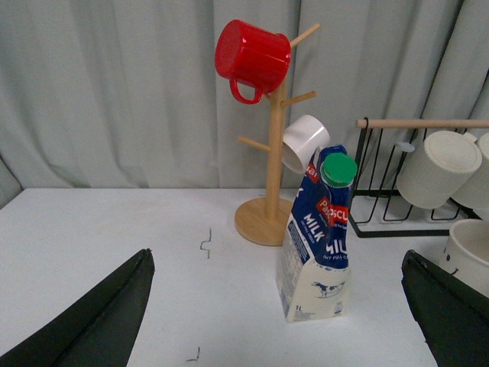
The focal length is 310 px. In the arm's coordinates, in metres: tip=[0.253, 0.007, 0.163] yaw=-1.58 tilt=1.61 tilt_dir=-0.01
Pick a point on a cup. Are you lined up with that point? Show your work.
Cup: pixel (252, 57)
Going straight down, the gripper lands: below the image
Gap right in the image ~ -0.001 m
Gap up in the image ~ 0.293 m
Image right, in the arm's axes = (cos(yaw), sin(yaw)) = (cos(-1.58), sin(-1.58)) = (-0.009, -1.000)
Image up, in the arm's axes = (-sin(yaw), cos(yaw)) = (1.000, -0.009)
Move = gap right * image right + gap up * image up = -0.001 * (-0.009, -1.000) + 0.293 * (1.000, -0.009) = (0.293, -0.002) m
Goal = tip + move = (0.253, 0.007) + (0.293, -0.002) = (0.546, 0.005) m
Distance to move = sqrt(0.293**2 + (-0.002)**2) = 0.293 m
Lined up (within 0.02 m)? 0.293 >= 0.02, so no
